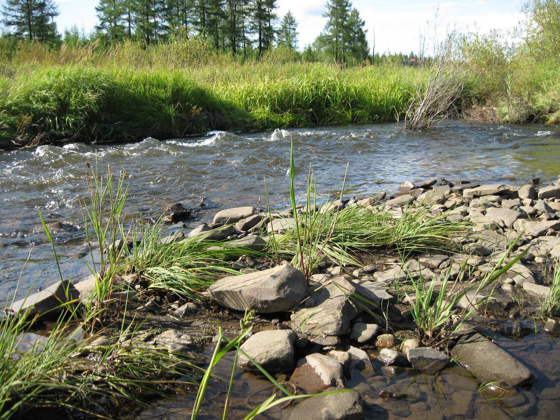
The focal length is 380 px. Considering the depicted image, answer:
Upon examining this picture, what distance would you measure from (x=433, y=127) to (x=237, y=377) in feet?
35.7

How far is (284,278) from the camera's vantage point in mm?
2072

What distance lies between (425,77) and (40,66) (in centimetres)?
1116

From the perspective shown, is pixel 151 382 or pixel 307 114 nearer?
pixel 151 382

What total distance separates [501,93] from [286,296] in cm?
1363

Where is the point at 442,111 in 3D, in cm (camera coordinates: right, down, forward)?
(479, -291, 1130)

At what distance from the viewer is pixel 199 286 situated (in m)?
2.30

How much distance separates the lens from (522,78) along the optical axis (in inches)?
479

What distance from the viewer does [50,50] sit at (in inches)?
550

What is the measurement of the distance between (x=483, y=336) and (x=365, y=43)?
159ft

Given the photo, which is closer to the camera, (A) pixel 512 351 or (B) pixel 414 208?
(A) pixel 512 351

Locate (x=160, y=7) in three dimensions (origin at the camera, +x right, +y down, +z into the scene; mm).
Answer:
(-11512, -19501, 36938)

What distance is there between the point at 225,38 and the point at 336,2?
1349cm

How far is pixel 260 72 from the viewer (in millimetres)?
13836

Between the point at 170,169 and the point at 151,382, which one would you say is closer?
the point at 151,382

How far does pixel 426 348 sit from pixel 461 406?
30cm

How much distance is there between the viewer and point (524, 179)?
5.85m

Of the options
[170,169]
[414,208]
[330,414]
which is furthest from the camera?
[170,169]

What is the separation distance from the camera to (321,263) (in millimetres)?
2738

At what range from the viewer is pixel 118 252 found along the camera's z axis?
2.59 meters

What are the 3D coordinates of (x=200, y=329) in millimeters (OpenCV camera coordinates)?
(-426, 638, 2053)

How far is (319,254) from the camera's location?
2416 mm

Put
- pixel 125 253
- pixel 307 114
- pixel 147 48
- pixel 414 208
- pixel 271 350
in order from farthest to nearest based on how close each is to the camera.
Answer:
pixel 147 48 → pixel 307 114 → pixel 414 208 → pixel 125 253 → pixel 271 350
